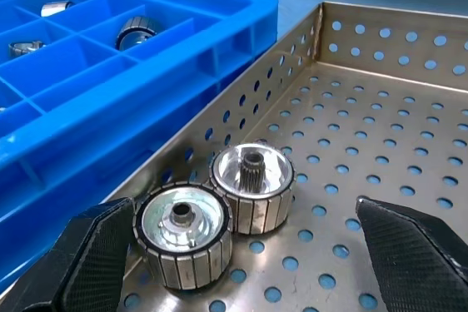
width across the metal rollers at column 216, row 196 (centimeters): 3.0
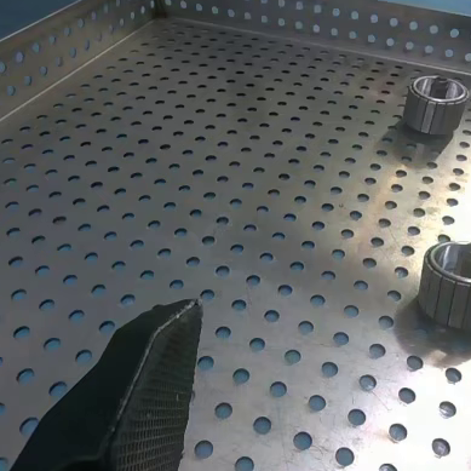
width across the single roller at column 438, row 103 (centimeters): 3.5
